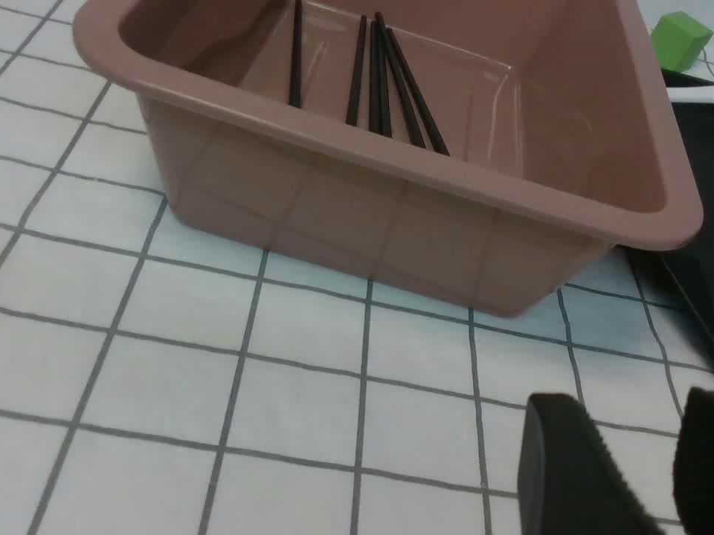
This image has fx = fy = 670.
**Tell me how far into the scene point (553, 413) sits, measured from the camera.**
10.3 centimeters

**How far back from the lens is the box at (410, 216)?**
24.4 centimeters

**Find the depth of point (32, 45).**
35.8 centimeters

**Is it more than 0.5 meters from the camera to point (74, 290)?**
No

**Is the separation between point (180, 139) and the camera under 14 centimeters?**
No

